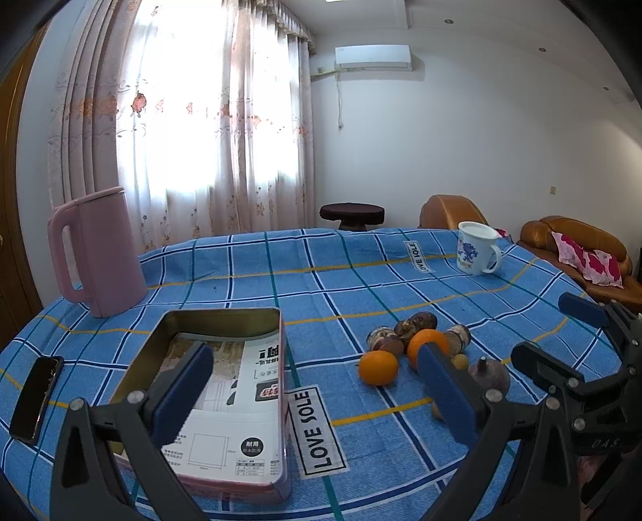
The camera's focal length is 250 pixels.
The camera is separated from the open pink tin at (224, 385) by 21.8 cm.
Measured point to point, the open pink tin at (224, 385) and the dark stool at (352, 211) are 202.2 cm apart.
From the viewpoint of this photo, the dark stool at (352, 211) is 208.1 cm away.
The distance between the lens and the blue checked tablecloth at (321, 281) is 43.5 cm.
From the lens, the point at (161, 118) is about 82.4 cm away.
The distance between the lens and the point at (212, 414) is 18.4 cm.
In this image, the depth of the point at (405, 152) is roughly 217.7 cm.
